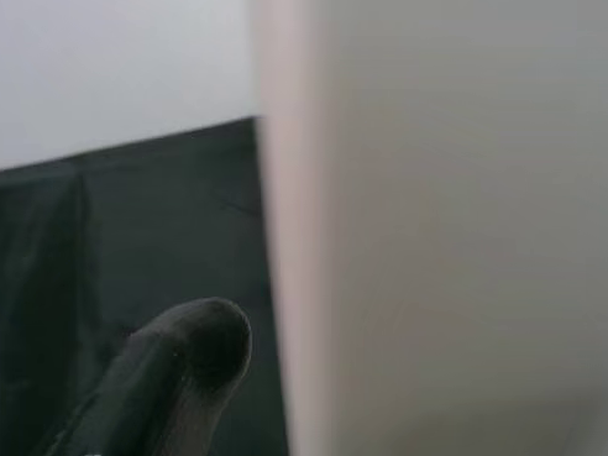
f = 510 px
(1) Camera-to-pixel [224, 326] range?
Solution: Roughly 8.8 cm
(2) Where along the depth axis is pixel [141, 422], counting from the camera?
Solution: Roughly 6.3 cm
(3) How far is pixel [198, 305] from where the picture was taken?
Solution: Roughly 9.3 cm
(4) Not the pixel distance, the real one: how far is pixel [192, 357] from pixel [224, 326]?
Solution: Roughly 1.3 cm
